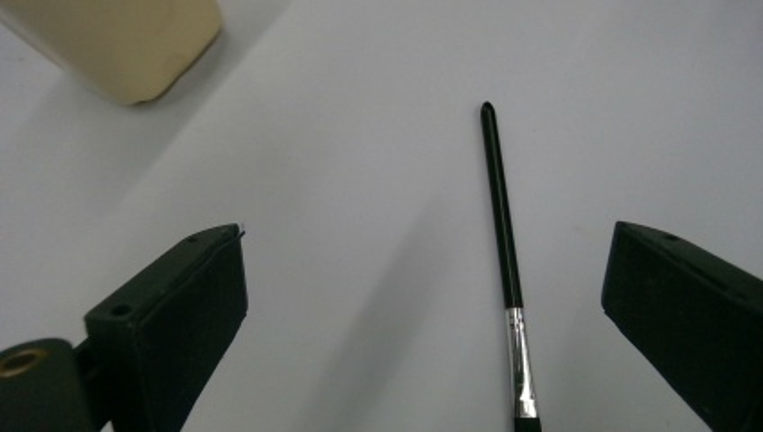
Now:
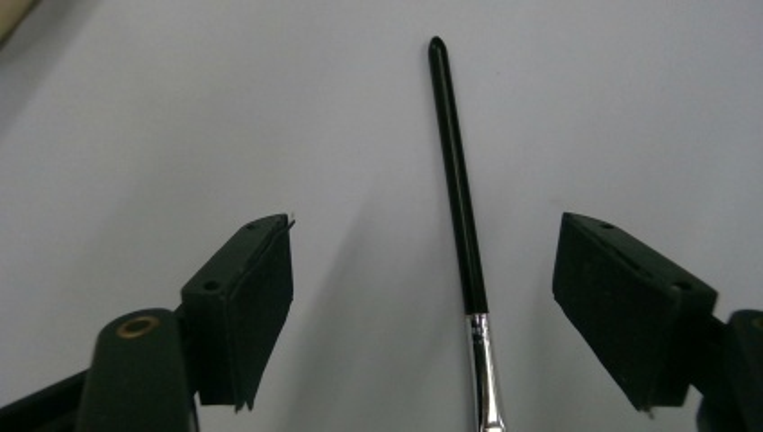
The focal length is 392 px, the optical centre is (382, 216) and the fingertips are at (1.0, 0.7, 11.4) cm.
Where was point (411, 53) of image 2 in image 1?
[466, 113]
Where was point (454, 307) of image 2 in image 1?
[495, 304]
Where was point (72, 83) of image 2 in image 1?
[210, 122]
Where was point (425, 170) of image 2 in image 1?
[475, 199]
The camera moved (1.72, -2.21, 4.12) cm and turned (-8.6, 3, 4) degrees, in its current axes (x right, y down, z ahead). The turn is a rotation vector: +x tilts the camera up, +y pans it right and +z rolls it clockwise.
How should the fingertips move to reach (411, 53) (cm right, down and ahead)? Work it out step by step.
In image 1: (466, 113)
Lens distortion: small
Corrected for the turn = (466, 113) rotated by (8.6, -3, -4) degrees = (439, 43)
Parallax in x = 439 - 411 = 28 px
Pixels from centre = 439 - 382 = 57 px
Depth = (focal length * move right - pixels from centre * move ahead) / parallax = (392 * 1.72 - 57 * 4.12) / 28 = (674.24 - 234.84) / 28 = 439.4 / 28 = 15.7 cm
Right of the camera = (x - centre x) * depth / focal length = (411 - 382) * 15.7 / 392 = 1.2 cm
Down from the camera = (y - centre y) * depth / focal length = (53 - 216) * 15.7 / 392 = -6.5 cm
From the fingertips = (right, down, depth) - fingertips = (1.2, -6.5, 15.7) - (1.0, 0.7, 11.4) = (0.2, -7.2, 4.3) cm
Between the fingers? no
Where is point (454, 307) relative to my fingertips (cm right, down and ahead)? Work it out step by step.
In image 1: (495, 304)
Lens distortion: small
Corrected for the turn = (495, 304) rotated by (8.6, -3, -4) degrees = (475, 236)
Parallax in y = 236 - 307 = -71 px
Pixels from centre = 236 - 216 = 20 px
Depth = (focal length * move down - pixels from centre * move ahead) / parallax = (392 * (-2.21) - 20 * 4.12) / (-71) = (-866.32 - 82.4) / (-71) = -948.72 / (-71) = 13.4 cm
Right of the camera = (x - centre x) * depth / focal length = (454 - 382) * 13.4 / 392 = 2.5 cm
Down from the camera = (y - centre y) * depth / focal length = (307 - 216) * 13.4 / 392 = 3.1 cm
From the fingertips = (right, down, depth) - fingertips = (2.5, 3.1, 13.4) - (1.0, 0.7, 11.4) = (1.5, 2.4, 2.0) cm
Between the fingers? no
